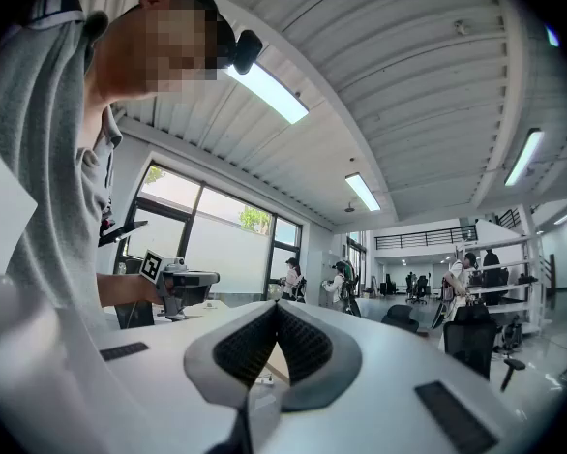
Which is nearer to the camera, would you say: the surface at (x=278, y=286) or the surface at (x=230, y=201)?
surface at (x=230, y=201)
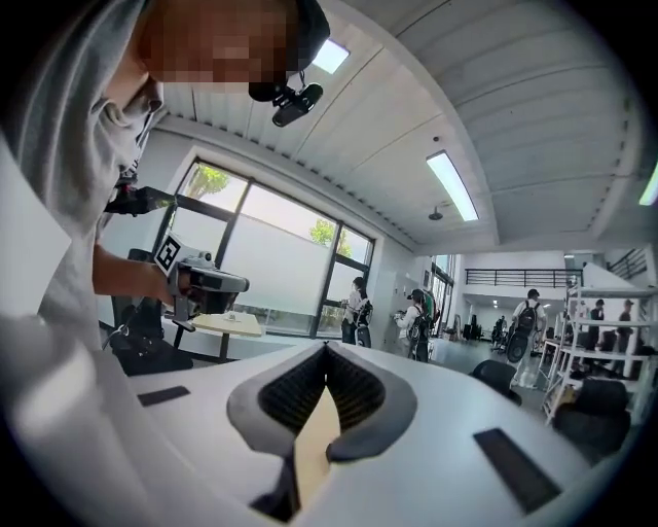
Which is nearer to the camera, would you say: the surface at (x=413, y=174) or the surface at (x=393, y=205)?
surface at (x=413, y=174)
